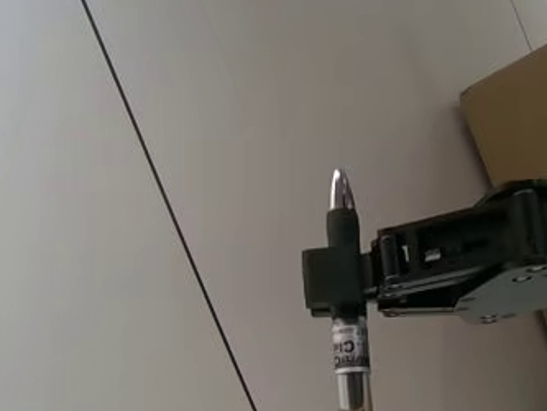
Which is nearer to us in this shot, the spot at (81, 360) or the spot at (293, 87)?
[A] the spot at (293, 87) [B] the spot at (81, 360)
B
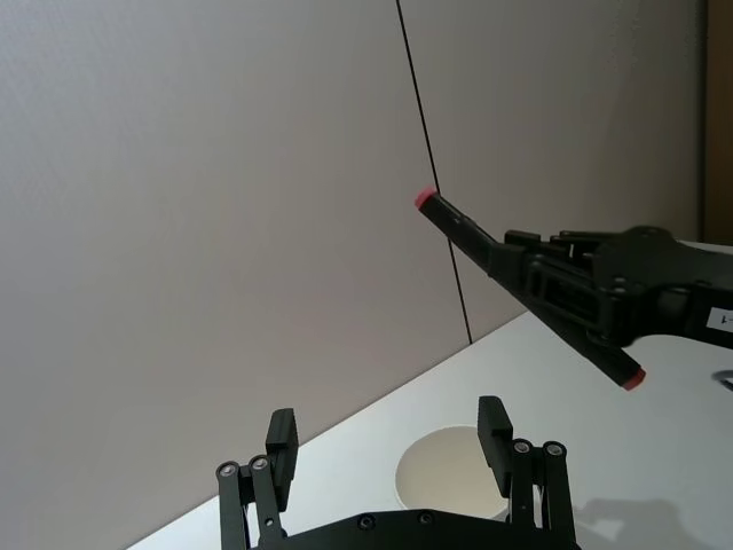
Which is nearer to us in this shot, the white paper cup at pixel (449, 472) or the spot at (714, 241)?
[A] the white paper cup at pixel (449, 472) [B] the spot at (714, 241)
A
